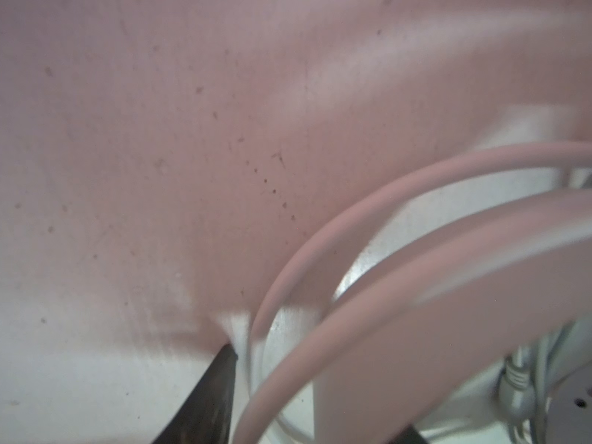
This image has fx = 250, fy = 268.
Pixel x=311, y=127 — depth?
2.7 inches

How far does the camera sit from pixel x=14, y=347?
3.2 inches

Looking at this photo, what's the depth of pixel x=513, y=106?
2.9 inches

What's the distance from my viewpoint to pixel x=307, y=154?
2.8 inches

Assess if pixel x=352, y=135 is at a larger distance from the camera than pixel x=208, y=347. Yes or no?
No

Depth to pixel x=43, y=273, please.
2.9 inches

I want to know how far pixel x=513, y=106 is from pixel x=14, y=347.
6.9 inches

